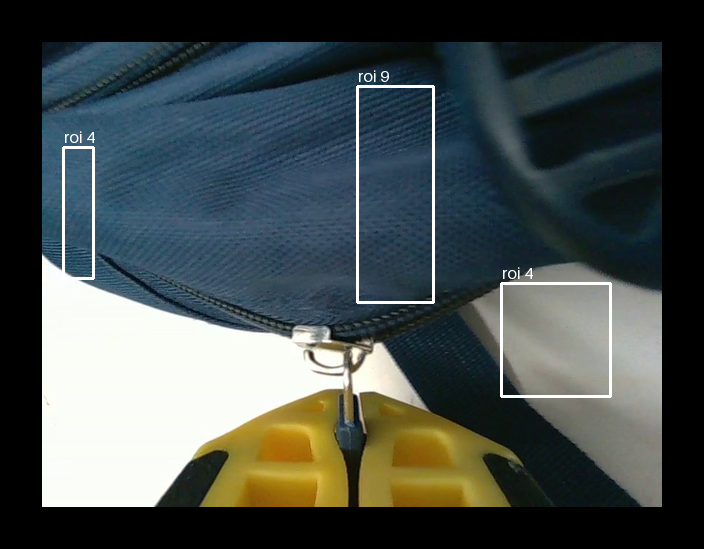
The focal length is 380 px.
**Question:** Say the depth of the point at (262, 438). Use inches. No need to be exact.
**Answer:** About 3 inches.

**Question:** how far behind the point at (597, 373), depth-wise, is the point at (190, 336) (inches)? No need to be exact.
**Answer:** About 3 inches.

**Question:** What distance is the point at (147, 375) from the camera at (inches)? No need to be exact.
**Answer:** About 7 inches.

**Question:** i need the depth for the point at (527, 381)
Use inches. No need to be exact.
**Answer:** About 4 inches.

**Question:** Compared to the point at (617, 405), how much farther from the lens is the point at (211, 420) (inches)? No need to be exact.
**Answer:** About 2 inches.

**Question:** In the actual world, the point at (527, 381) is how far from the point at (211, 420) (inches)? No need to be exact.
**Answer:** About 5 inches.

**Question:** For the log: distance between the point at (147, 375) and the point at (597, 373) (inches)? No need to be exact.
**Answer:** About 7 inches.

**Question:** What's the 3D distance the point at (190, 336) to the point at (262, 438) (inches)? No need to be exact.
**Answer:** About 4 inches.

